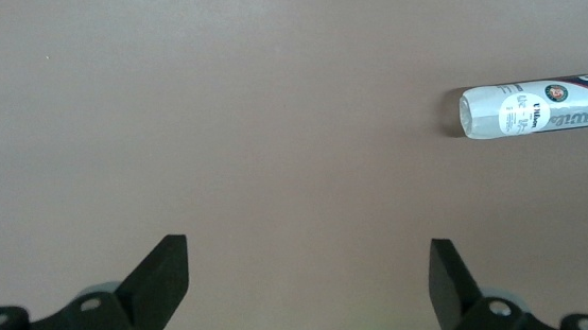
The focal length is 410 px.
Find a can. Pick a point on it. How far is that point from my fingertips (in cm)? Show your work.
Where the fingertips would meet: pixel (309, 261), depth ≈ 16.4 cm
Can: pixel (578, 101), depth ≈ 55.4 cm
Ahead = object depth − fingertip depth = 55.4 − 16.4 = 39.0 cm
Right of the fingertips ≈ 34.0 cm
Down from the fingertips ≈ -6.9 cm
Straight-line distance = √(ahead² + right² + down²) = √(39.0² + 34.0² + (-6.9)²) = 52.2 cm
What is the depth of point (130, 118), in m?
0.640
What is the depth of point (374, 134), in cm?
63.9
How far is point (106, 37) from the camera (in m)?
0.618
